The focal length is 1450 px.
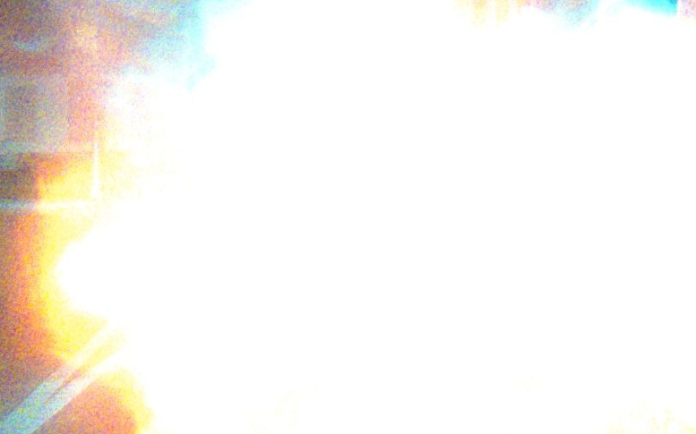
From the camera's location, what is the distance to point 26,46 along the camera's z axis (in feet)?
214

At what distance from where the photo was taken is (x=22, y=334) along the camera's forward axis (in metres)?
12.0

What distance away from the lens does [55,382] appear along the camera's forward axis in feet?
30.4

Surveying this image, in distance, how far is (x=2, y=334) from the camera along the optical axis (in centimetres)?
1182

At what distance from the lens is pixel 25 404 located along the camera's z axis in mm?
8530

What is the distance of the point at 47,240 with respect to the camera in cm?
5028

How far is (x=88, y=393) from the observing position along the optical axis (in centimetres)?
905

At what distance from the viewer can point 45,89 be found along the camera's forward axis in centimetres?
5001

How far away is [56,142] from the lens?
50.0 meters
